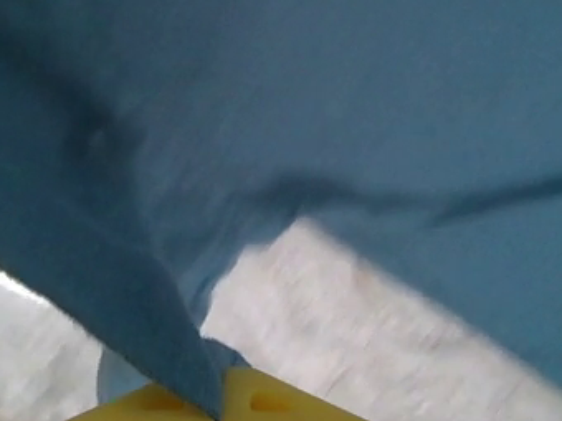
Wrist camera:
distance camera pixel (63, 124)
A rough figure will do. Answer in a sentence.

As far as I can tell, pixel (63, 124) is 8 inches from the camera.

Please report the distance between the lens and pixel (551, 301). A rough figure will do. Answer in a sentence.

The distance from the camera to pixel (551, 301) is 13 inches.

Need the farther of pixel (189, 210) and pixel (364, 415) from the camera. Answer in a sentence.

Comparing pixel (189, 210) with pixel (364, 415), the object at greater depth is pixel (364, 415).

Quick one: pixel (12, 309) or pixel (466, 415), which is farther out from the camera? Answer in a sentence.

Looking at pixel (466, 415) and pixel (12, 309), the one further back is pixel (466, 415).

Estimate the distance between the camera and pixel (149, 197). A rough figure will do. Answer in a sentence.

Pixel (149, 197) appears at a camera distance of 8 inches.

what's the real distance pixel (63, 124) to pixel (466, 415)
A rough figure will do. Answer in a sentence.

The segment joining pixel (63, 124) and pixel (466, 415) has a length of 10 inches.

